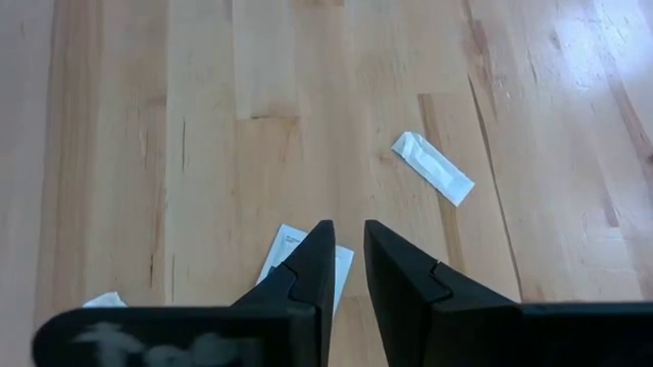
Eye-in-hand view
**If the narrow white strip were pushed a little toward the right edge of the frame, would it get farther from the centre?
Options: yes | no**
yes

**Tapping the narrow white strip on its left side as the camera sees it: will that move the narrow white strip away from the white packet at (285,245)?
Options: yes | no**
yes

